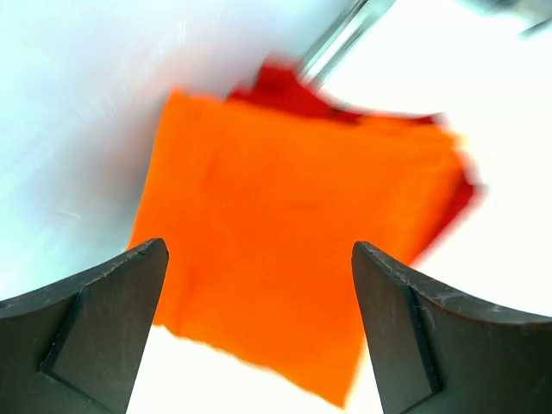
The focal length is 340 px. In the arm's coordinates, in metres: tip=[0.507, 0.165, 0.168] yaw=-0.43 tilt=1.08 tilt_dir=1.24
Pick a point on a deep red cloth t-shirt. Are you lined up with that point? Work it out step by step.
Deep red cloth t-shirt: at (278, 81)
Where the gripper would land, going straight down: (286, 258)
Error right in the picture ~ -0.013 m
Error up in the picture ~ 0.168 m
Picture right, in the arm's axes = (cos(yaw), sin(yaw)) = (cos(-0.43), sin(-0.43)) = (0.909, -0.417)
Picture up, in the arm's axes = (-sin(yaw), cos(yaw)) = (0.417, 0.909)
Move = error right * picture right + error up * picture up = -0.013 * (0.909, -0.417) + 0.168 * (0.417, 0.909) = (0.058, 0.158) m
New position = tip + move = (0.507, 0.165) + (0.058, 0.158) = (0.565, 0.323) m
Distance to move = sqrt(0.058**2 + 0.158**2) = 0.168 m
Lined up (within 0.02 m)? 0.168 >= 0.02, so no
